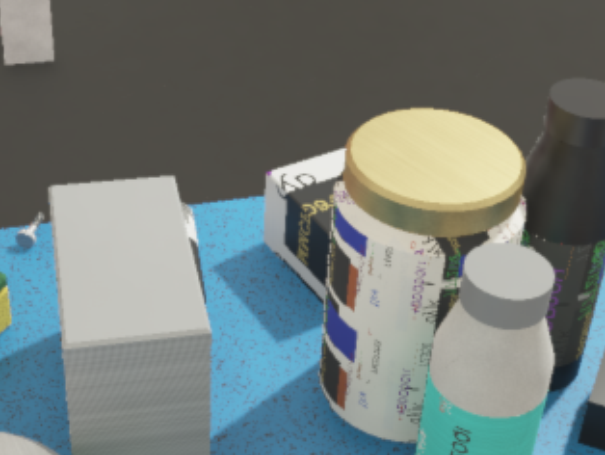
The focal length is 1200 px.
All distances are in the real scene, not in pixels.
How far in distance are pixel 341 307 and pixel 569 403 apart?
4.72 inches

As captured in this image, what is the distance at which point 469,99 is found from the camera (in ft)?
7.297

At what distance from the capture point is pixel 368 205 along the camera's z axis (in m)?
0.432

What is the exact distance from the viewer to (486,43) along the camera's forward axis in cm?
240.5

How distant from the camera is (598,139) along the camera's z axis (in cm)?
45.0

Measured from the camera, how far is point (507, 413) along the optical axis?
409 millimetres

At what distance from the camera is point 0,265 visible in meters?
0.570

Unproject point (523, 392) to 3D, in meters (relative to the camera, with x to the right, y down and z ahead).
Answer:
(0.074, 0.055, 0.405)

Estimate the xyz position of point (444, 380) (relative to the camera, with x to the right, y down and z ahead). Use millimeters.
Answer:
(49, 53, 413)

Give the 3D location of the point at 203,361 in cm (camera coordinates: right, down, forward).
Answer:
(-3.6, 4.8, 43.1)

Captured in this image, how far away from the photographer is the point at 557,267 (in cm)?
47.9

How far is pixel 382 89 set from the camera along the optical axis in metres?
2.236

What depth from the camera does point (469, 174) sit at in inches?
17.12
